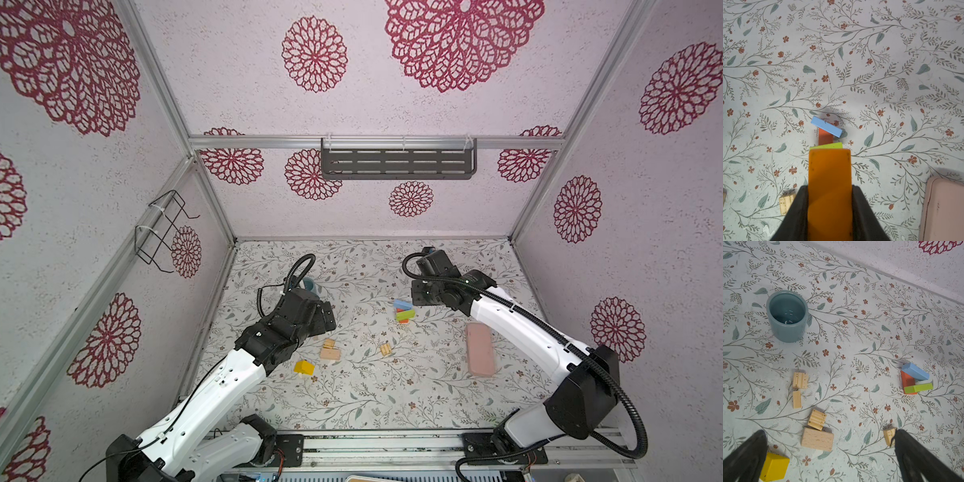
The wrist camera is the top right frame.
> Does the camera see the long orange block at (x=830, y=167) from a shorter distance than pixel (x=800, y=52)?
yes
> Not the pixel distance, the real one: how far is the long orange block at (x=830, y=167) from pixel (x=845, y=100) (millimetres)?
~224 millimetres
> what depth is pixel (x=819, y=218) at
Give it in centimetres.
~8.0 centimetres
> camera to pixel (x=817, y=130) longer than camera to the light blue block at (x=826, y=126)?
yes
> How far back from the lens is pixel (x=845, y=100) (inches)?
~11.8 inches
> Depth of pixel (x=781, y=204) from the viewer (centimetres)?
~25.4 centimetres
